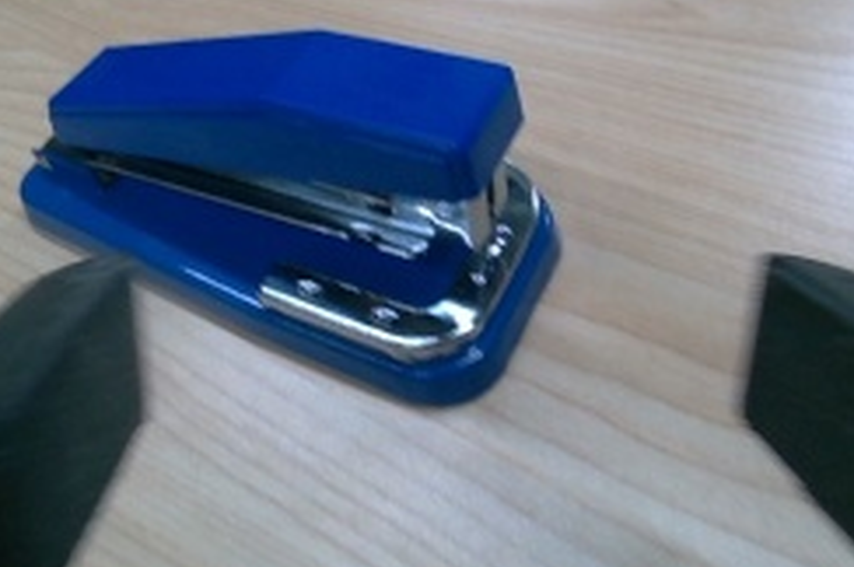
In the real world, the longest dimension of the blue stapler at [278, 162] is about 0.12 meters.
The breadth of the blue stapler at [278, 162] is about 0.07 meters.
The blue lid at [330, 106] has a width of 0.03 meters.
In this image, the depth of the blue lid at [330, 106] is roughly 0.13 meters.
